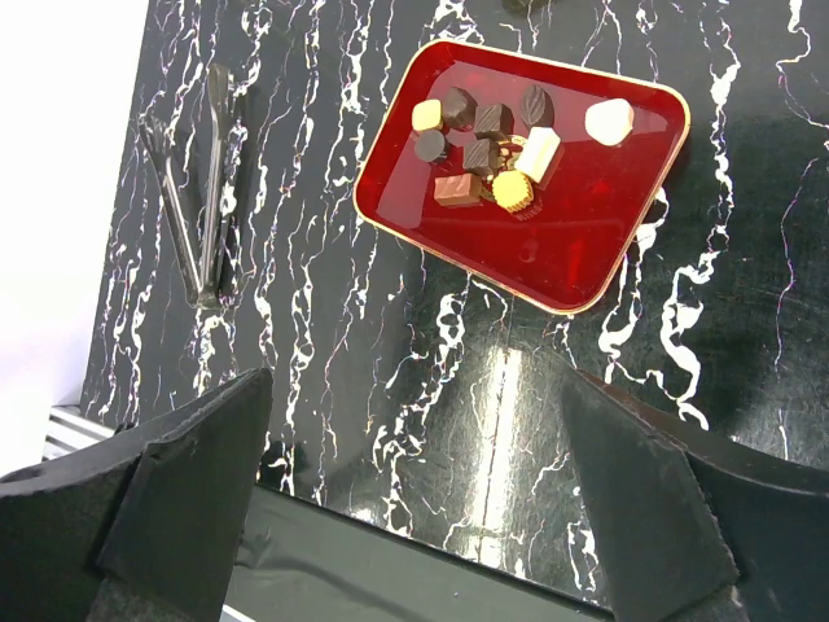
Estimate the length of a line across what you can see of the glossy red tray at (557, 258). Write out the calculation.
Actual size ≈ 16.7 cm
Edges: (464, 267), (565, 65)
Size in the image = √((565 − 464)² + (267 − 65)²) = 226 px
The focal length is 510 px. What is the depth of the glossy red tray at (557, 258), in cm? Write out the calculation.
Depth = focal length × actual size ÷ size in the image = 510 × 16.7 ÷ 226 = 37.7 cm
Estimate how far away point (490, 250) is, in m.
0.40
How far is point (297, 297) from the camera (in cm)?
50.4
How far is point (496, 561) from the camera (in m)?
0.38
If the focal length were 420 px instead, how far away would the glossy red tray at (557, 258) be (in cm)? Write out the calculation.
Depth = focal length × actual size ÷ size in the image = 420 × 16.7 ÷ 226 = 31.0 cm
